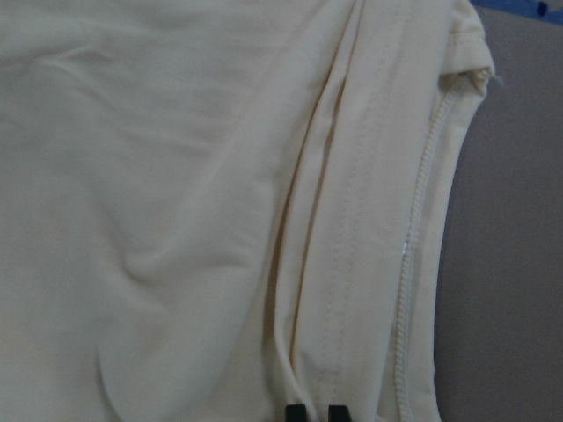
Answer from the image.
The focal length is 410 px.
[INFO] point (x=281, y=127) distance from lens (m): 0.176
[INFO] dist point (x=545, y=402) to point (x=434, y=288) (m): 0.070
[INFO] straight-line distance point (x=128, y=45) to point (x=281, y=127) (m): 0.076
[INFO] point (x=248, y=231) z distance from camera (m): 0.168
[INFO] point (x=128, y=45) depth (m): 0.179
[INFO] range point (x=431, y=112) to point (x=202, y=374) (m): 0.151
